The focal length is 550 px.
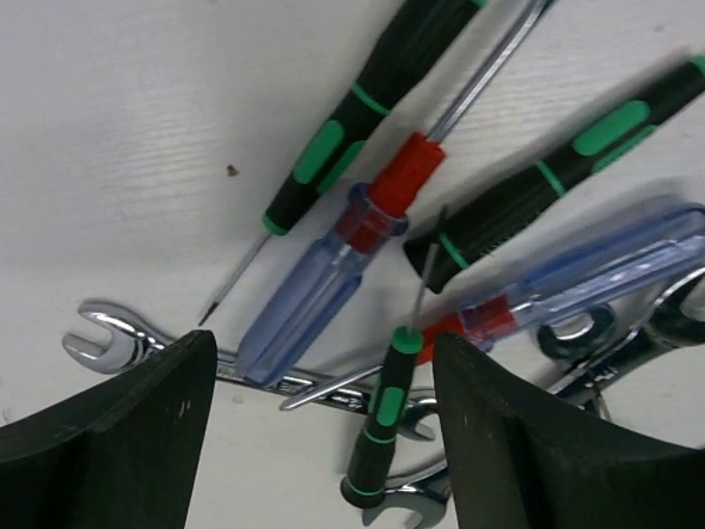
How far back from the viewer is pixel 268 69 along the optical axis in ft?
0.494

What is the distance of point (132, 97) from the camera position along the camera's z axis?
15.3 centimetres

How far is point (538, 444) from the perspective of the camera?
71 millimetres

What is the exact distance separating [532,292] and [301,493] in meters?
0.140

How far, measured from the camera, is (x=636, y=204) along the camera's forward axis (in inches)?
6.90

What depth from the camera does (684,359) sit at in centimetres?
20.9

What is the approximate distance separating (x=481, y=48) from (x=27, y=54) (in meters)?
0.122

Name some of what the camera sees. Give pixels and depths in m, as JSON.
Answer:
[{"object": "black-and-green screwdriver", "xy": [382, 421], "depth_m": 0.194}, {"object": "blue-handled screwdriver", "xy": [319, 295], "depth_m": 0.172}]

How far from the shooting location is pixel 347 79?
0.153 m

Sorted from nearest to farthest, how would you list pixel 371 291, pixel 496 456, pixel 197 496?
pixel 496 456
pixel 371 291
pixel 197 496

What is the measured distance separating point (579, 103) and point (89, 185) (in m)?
0.147

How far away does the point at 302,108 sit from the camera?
15.6 centimetres

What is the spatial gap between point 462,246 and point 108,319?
0.400ft

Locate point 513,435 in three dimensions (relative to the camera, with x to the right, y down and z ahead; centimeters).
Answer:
(2.4, 2.5, 8.1)

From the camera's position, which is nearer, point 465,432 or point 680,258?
point 465,432

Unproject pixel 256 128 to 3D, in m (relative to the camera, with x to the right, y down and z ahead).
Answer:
(-0.028, -0.039, 0.159)

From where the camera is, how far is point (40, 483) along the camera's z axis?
0.064 meters

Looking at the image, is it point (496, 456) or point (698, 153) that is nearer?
point (496, 456)
